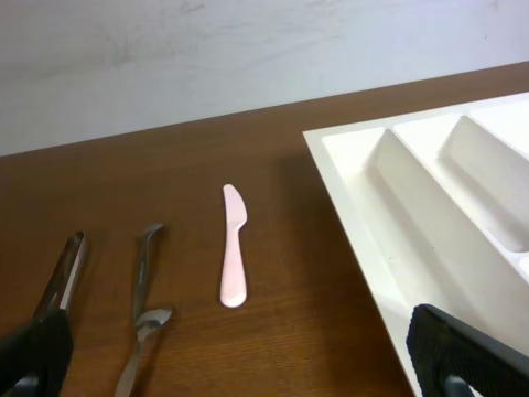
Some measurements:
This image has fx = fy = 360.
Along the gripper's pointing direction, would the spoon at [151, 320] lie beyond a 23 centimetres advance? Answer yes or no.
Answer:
no
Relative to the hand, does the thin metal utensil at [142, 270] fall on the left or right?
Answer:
left
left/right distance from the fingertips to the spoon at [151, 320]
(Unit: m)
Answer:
left by 0.074 metres
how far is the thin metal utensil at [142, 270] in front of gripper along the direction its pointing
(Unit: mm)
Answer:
205 millimetres
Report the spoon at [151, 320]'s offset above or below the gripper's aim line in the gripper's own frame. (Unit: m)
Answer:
down by 0.144 metres
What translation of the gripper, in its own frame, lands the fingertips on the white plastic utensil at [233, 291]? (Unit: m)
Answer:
left by 0.008 metres, down by 0.131 metres, forward by 0.166 metres
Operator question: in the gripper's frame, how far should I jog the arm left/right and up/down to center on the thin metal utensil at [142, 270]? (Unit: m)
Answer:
left by 0.096 metres, down by 0.139 metres
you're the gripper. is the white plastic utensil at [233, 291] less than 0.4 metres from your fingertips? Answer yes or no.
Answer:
yes
